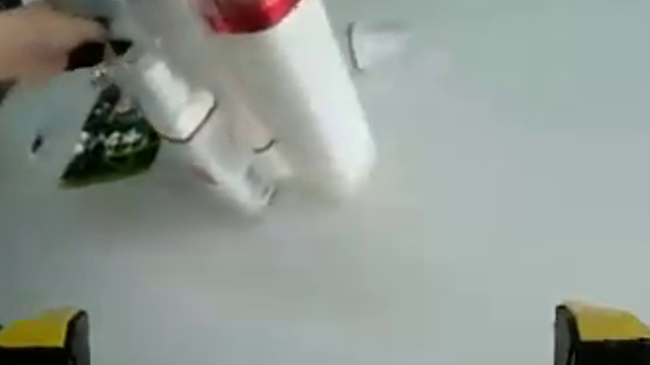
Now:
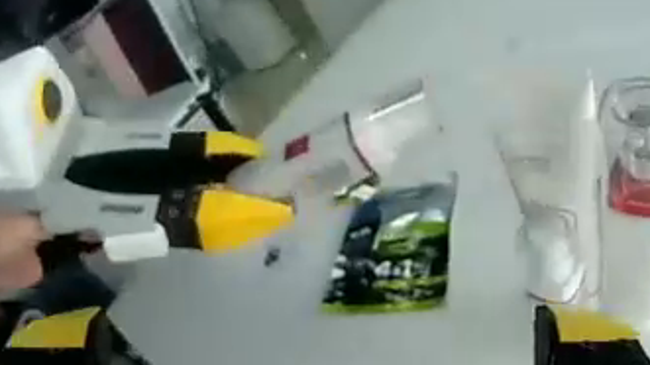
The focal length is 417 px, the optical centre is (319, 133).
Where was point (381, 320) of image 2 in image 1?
[104, 189]
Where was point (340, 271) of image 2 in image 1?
[81, 147]
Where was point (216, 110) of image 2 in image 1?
hidden
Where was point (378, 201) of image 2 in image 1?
hidden
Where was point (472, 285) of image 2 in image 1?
hidden
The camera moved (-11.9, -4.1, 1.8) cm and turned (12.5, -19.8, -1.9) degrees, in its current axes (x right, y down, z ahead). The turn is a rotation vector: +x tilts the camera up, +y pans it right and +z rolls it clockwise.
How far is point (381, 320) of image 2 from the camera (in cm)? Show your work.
In image 1: (104, 189)
Lens distortion: too large to triangulate
Depth ≈ 31.6 cm
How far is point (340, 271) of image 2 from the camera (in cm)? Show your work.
In image 1: (81, 147)
Lens distortion: too large to triangulate
Depth ≈ 38.7 cm
